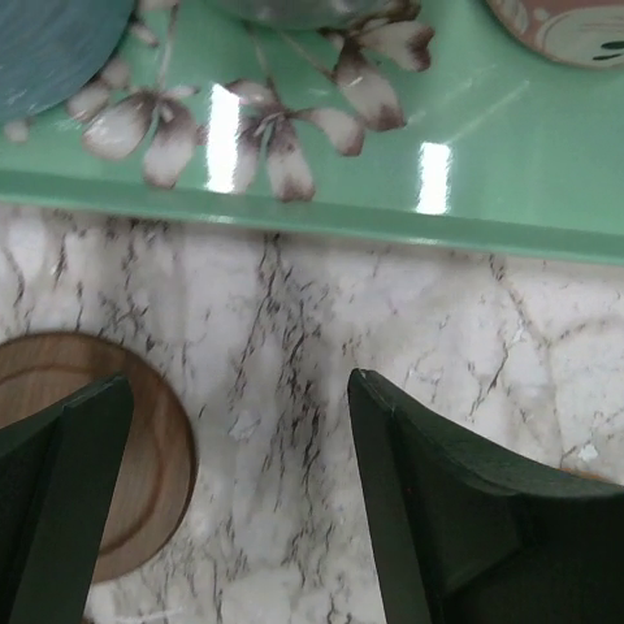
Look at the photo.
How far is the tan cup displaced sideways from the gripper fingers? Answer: The left/right gap between the gripper fingers and the tan cup measures 96 mm to the right.
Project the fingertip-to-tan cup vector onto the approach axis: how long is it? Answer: Along the tool axis, the tan cup sits beyond the tool tip by 67 mm.
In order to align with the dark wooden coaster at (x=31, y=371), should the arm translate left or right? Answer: The dark wooden coaster at (x=31, y=371) lies to the gripper's left.
